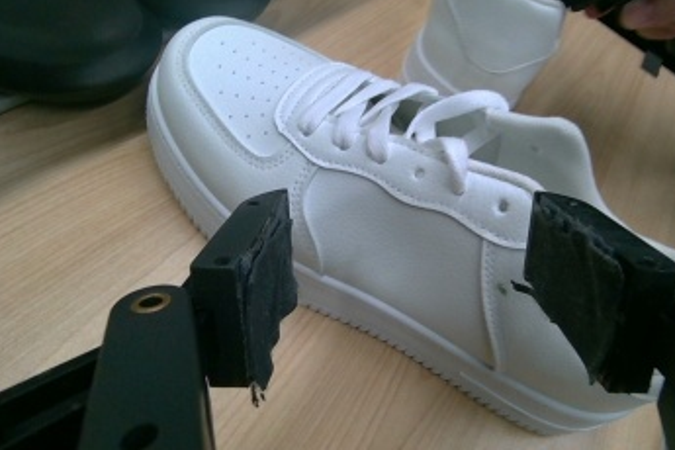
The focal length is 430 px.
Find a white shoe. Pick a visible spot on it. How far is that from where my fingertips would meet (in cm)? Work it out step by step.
Where the fingertips would meet: at (405, 222), depth ≈ 11.2 cm
White shoe: at (274, 120), depth ≈ 17.4 cm
Ahead = object depth − fingertip depth = 17.4 − 11.2 = 6.2 cm
Right of the fingertips ≈ -4.8 cm
Down from the fingertips ≈ -4.1 cm
Distance = √(ahead² + right² + down²) = √(6.2² + (-4.8)² + (-4.1)²) = 8.8 cm
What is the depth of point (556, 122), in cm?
16.2
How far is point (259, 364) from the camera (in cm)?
7.7
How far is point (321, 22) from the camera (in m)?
0.320
